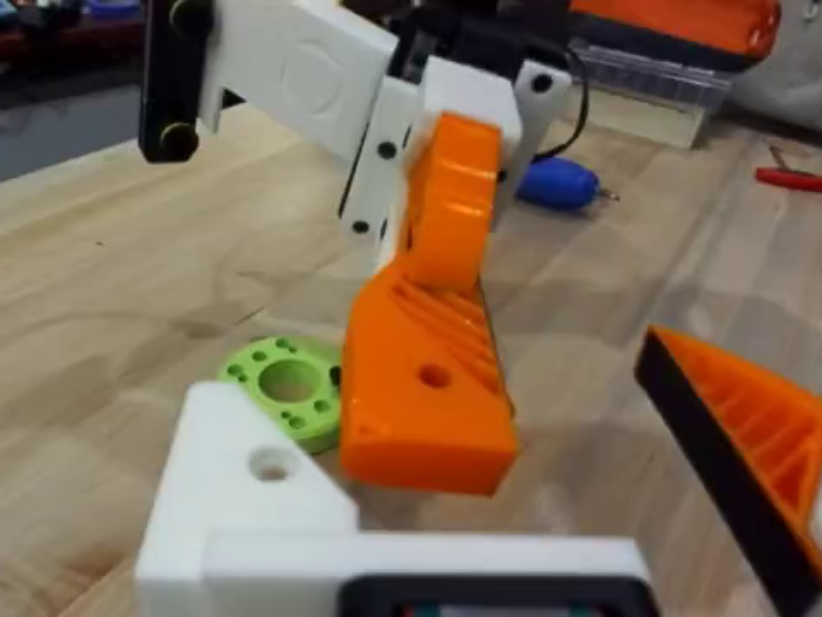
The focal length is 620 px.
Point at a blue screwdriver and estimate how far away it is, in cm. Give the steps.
Pixel: (559, 185)
Opposite edges: (562, 210), (578, 163)
Span in the image = sqrt((578 - 562)**2 + (210 - 163)**2) = 50 px
Real span ~ 4.6 cm
Distance = focal length * real span / span in the image = 620 * 4.6 / 50 = 57.0 cm
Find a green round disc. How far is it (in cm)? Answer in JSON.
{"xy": [281, 367], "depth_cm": 39.5}
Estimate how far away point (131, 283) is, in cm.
47.9
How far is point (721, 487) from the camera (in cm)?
13.4
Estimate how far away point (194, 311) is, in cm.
45.8
